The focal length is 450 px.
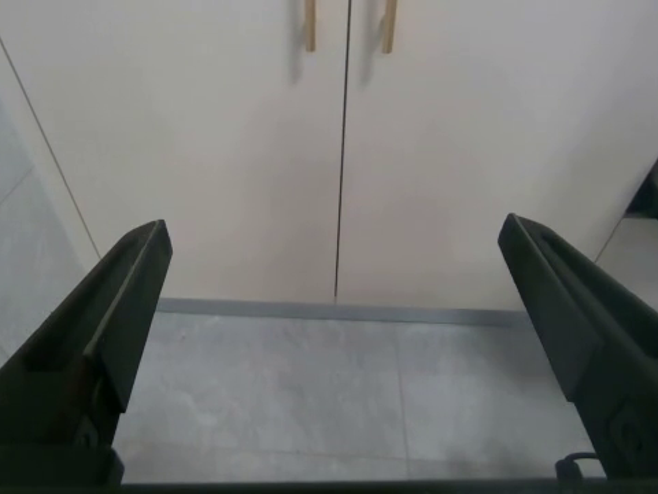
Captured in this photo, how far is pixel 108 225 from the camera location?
69.3cm

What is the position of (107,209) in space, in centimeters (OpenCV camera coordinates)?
(-34.3, -5.9, 66.8)

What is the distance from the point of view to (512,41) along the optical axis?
19.97 inches

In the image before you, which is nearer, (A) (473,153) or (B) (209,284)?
(A) (473,153)

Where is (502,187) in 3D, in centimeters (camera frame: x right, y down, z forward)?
(25.0, -8.6, 65.2)

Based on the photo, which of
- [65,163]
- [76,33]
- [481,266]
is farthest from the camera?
[481,266]

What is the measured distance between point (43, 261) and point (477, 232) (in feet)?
2.19

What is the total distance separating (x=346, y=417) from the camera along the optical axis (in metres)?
0.82

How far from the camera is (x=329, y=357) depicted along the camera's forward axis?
2.956 ft

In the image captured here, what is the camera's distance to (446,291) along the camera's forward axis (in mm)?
827

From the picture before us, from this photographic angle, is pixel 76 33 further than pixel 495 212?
No

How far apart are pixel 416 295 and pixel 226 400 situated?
41.0cm

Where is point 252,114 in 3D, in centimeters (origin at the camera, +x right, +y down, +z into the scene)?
(-9.7, -17.0, 56.5)

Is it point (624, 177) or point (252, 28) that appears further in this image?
point (624, 177)

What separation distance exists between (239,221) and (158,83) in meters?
0.24

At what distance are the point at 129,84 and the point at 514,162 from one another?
0.52 meters

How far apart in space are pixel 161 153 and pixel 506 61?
1.483ft

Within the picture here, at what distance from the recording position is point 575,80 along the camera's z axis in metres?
0.54

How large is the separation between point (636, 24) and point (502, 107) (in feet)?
0.50

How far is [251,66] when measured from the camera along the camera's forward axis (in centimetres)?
52.1

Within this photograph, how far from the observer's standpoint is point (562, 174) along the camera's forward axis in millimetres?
637

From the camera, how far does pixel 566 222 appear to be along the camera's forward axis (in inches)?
27.60

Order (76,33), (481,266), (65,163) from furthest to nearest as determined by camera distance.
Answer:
(481,266)
(65,163)
(76,33)
